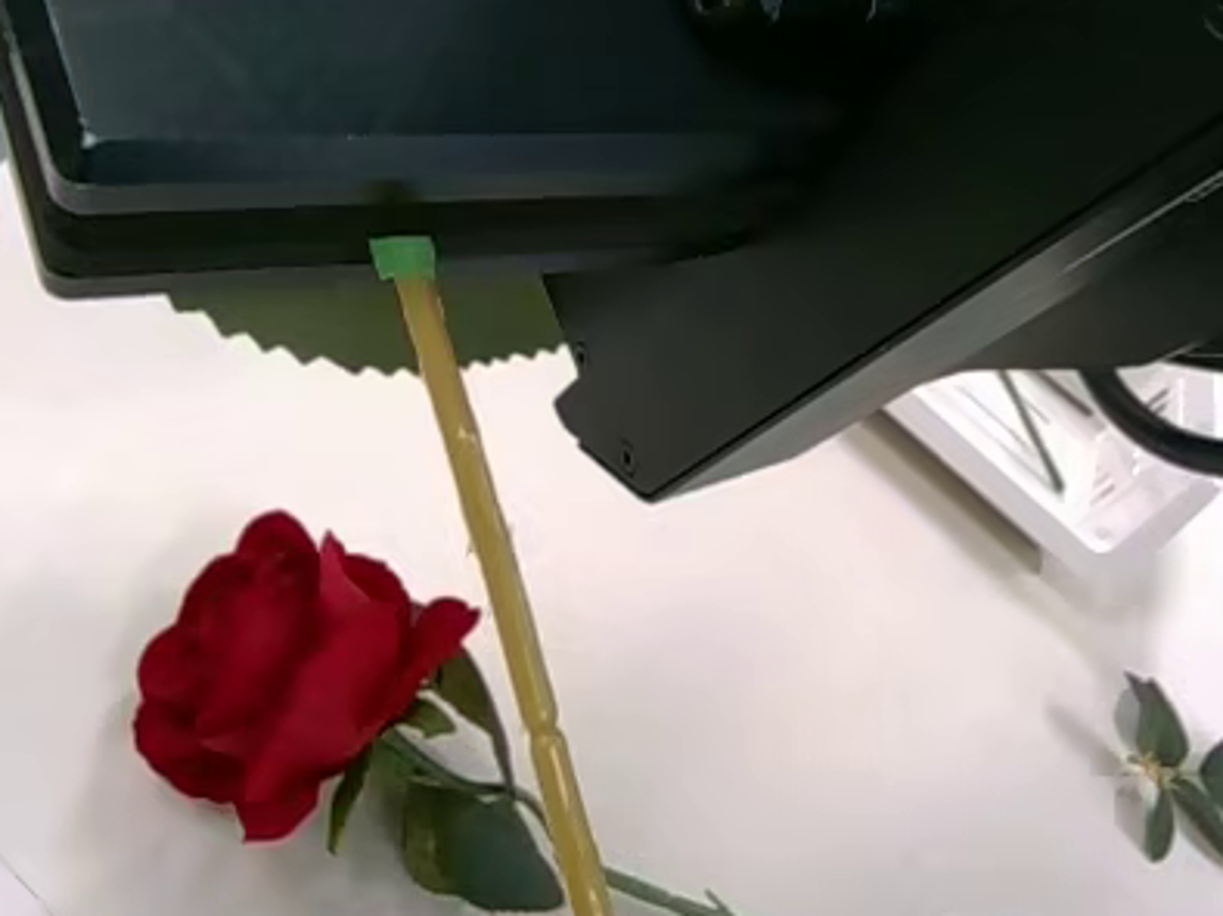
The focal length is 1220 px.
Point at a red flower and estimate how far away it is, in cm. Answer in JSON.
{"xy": [274, 669], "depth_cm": 32.0}
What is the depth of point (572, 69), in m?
0.10
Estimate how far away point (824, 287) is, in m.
0.11
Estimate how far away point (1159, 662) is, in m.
0.73
